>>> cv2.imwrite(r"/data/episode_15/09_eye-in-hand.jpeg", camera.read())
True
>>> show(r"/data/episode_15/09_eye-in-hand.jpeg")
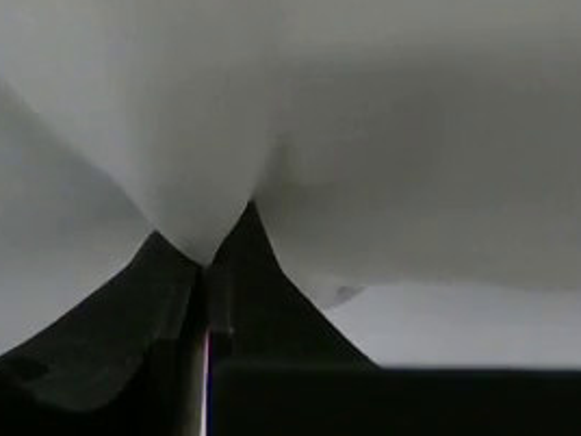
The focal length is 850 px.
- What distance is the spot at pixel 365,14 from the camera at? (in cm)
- 12.3 cm
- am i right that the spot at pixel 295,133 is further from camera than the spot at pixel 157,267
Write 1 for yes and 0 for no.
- 1
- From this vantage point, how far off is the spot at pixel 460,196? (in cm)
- 13.9 cm
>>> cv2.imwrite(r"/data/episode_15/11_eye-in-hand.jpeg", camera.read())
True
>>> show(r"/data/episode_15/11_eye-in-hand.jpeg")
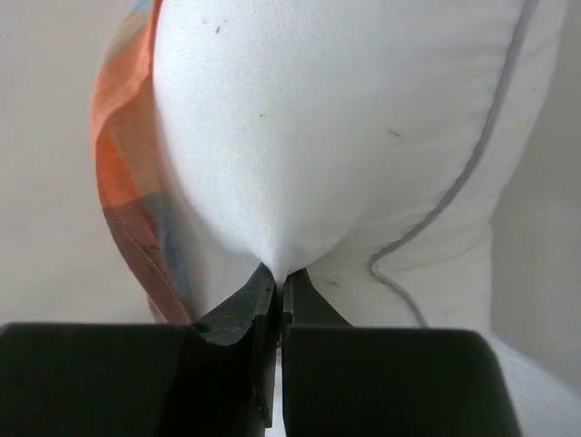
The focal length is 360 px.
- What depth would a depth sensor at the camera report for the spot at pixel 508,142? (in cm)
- 20.4 cm
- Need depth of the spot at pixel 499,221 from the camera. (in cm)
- 22.8 cm
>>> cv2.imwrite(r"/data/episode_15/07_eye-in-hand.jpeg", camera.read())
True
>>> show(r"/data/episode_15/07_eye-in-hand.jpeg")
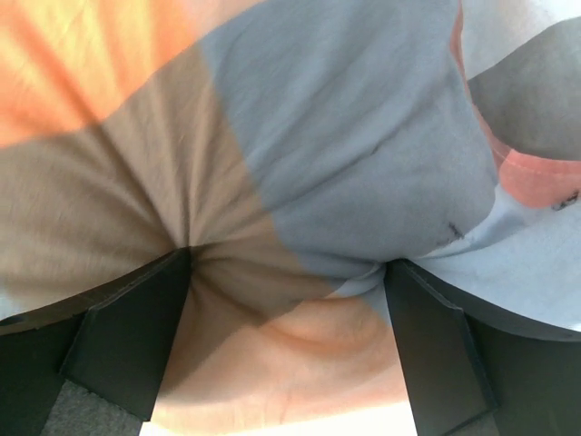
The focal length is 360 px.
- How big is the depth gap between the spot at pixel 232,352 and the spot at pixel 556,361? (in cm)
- 9.0 cm
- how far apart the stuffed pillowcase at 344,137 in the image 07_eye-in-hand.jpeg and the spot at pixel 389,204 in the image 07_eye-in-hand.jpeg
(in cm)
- 2.9 cm
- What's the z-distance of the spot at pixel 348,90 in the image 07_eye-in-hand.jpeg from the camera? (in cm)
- 12.7 cm
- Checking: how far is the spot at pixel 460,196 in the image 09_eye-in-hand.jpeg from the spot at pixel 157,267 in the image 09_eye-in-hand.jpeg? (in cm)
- 5.4 cm
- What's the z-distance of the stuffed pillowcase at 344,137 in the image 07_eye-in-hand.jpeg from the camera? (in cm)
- 12.8 cm
